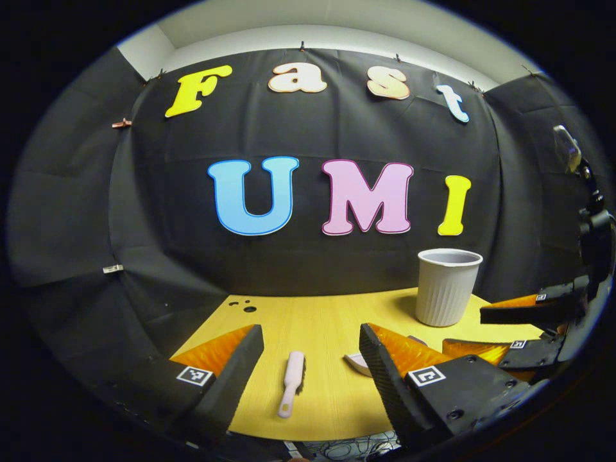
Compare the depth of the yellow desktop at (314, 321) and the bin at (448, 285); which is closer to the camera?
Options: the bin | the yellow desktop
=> the bin
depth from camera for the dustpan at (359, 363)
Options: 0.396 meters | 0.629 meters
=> 0.396 meters
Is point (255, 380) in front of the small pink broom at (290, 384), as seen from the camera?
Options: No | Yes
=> No
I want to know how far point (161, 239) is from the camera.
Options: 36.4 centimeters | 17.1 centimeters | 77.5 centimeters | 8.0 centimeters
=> 77.5 centimeters
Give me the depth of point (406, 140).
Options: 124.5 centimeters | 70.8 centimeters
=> 70.8 centimeters
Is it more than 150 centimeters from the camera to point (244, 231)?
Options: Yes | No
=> No
